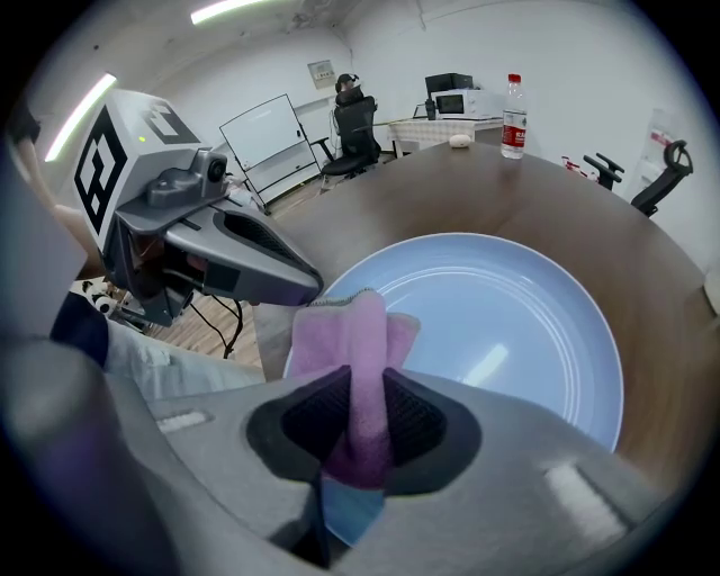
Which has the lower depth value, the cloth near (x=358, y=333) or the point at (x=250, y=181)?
The cloth near (x=358, y=333), I think.
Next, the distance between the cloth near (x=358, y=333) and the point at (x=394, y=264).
8.2 cm
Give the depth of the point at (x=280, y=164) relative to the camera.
Roughly 261.5 cm from the viewpoint.
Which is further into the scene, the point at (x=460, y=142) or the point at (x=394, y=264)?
The point at (x=460, y=142) is the farther one.
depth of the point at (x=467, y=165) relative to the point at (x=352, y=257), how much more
I'd say 9.5 cm.
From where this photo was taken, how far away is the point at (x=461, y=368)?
Looks like 11.5 cm.
